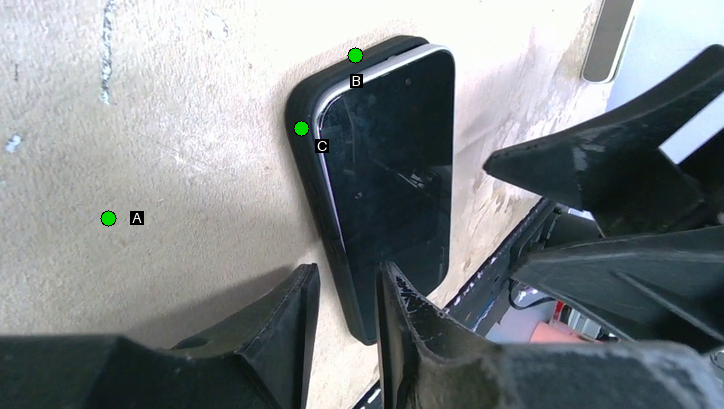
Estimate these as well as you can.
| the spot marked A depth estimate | 93 millimetres |
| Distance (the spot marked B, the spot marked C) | 39 millimetres |
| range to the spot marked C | 120 millimetres |
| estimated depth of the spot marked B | 137 millimetres |
